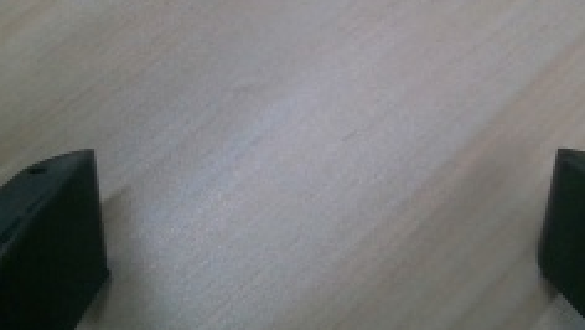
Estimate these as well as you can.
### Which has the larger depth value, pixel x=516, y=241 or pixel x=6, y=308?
pixel x=516, y=241

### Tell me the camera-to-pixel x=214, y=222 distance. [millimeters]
106 millimeters

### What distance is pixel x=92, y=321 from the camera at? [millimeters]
99 millimeters

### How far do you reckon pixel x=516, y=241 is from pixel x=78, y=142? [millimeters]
90 millimeters

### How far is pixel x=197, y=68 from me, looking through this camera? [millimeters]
116 millimeters

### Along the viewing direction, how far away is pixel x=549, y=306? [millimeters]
103 millimeters

